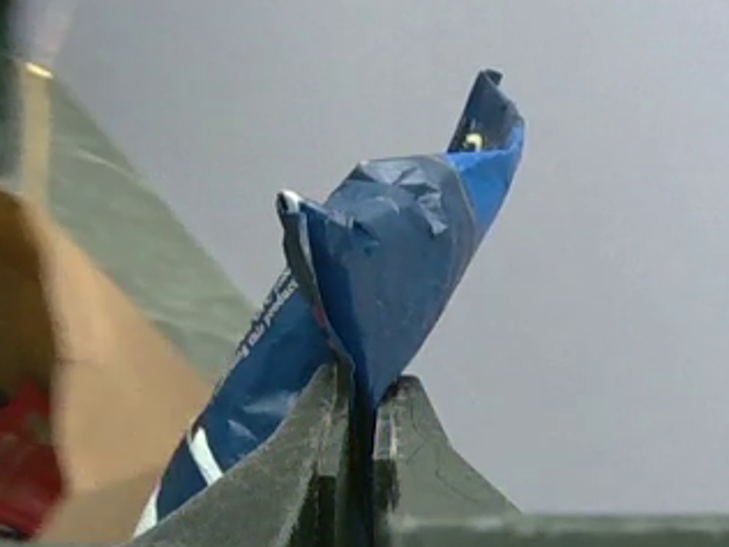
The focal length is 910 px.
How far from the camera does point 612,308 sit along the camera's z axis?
0.696 metres

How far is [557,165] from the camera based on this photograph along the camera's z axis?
702mm

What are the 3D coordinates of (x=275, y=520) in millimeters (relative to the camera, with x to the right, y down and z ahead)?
(-8, 23, 83)

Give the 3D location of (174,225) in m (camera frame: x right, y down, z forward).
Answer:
(-0.195, -0.050, 0.944)

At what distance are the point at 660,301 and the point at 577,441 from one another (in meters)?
0.144

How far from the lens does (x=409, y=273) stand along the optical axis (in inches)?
5.38

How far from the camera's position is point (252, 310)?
0.905 metres

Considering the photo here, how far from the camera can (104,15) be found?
0.990 m

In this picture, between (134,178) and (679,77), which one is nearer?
(679,77)

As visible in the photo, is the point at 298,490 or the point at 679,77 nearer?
the point at 298,490

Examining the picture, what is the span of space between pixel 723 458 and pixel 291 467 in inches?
25.25

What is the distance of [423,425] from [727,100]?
0.573 metres

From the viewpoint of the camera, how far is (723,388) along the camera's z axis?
65.4 centimetres

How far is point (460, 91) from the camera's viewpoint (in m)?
0.741

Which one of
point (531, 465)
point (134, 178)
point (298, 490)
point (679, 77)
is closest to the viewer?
point (298, 490)

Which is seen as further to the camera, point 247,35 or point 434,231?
point 247,35

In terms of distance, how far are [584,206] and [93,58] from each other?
23.54 inches

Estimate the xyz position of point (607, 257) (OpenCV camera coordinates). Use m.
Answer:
(0.188, -0.012, 0.691)

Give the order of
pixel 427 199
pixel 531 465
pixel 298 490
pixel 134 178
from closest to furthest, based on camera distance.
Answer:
pixel 298 490
pixel 427 199
pixel 531 465
pixel 134 178

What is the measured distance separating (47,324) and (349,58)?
0.344m

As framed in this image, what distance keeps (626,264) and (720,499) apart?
0.192m

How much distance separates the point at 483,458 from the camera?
2.628 feet

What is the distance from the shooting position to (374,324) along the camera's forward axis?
0.131m
